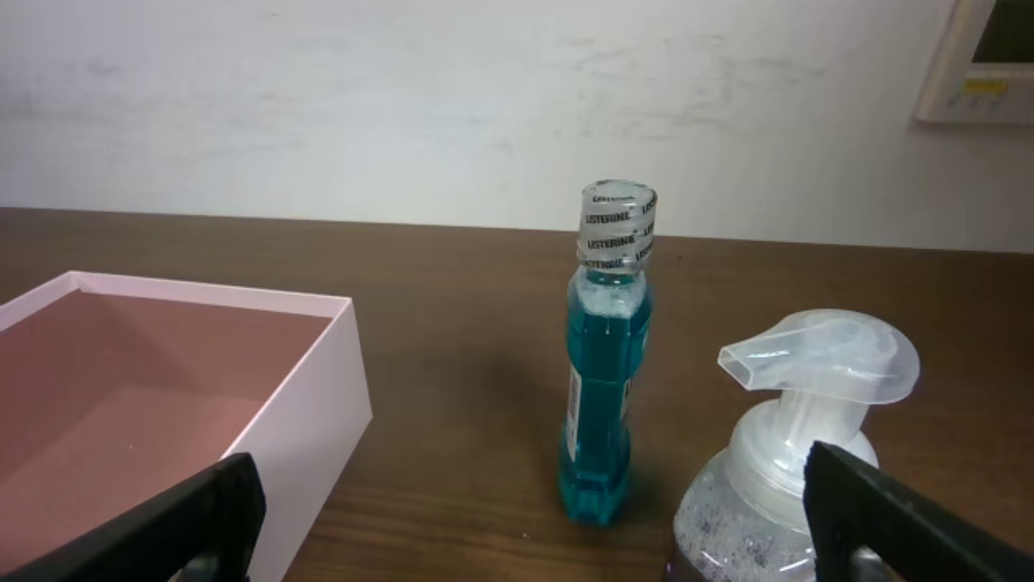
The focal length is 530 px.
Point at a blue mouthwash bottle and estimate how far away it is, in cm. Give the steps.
Position in the image: (608, 290)
Endpoints: (569, 350), (642, 354)
Size in the image = √((642 - 569)² + (354 - 350)²) = 73 px
Real size ≈ 3.1 cm
Depth = focal length · real size / size in the image = 530 · 3.1 / 73 = 22.5 cm
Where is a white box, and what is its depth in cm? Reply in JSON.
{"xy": [149, 362], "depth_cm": 36.0}
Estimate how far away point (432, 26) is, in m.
0.52
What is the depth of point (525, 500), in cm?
29.4
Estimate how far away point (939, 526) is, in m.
0.06
